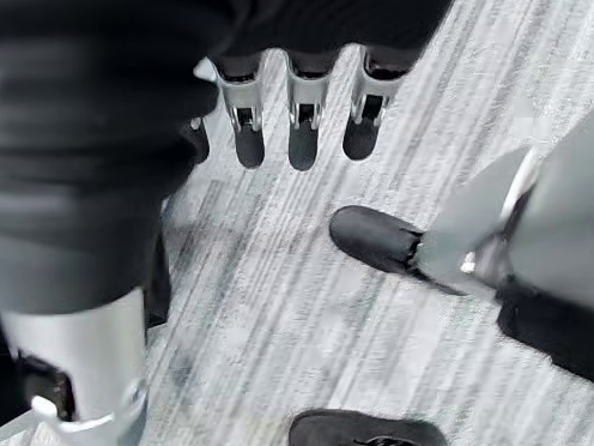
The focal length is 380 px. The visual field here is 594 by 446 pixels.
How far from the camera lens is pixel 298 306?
0.505 metres

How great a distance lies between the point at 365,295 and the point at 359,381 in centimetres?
11.3

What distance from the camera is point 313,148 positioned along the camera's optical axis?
0.192 meters

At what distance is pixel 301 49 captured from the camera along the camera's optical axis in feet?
0.283

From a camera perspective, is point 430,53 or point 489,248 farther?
point 430,53

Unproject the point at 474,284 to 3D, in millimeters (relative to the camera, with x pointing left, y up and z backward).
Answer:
(-80, -29, -179)

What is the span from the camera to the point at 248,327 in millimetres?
508

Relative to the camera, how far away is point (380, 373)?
489 millimetres

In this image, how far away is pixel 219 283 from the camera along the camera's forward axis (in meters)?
0.519

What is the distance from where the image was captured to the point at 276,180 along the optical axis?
1.720ft

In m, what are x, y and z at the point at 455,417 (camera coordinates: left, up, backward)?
(-0.198, -0.245, -0.478)

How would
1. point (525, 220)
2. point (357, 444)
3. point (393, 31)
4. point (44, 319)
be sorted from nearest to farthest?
point (44, 319)
point (393, 31)
point (525, 220)
point (357, 444)

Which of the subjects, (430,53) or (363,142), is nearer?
(363,142)

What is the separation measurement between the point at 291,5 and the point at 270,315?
18.42 inches

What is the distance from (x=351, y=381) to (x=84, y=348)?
1.572 feet

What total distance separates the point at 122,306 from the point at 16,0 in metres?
0.046

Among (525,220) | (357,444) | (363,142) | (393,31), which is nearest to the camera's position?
(393,31)

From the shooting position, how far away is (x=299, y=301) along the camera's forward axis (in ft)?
1.657

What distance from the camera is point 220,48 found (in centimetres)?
6.3

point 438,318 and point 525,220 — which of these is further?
point 438,318

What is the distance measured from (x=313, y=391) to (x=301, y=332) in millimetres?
79

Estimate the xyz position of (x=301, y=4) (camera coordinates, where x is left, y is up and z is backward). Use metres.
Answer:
(0.000, 0.039, -0.071)

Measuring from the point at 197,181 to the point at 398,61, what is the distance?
0.460 meters
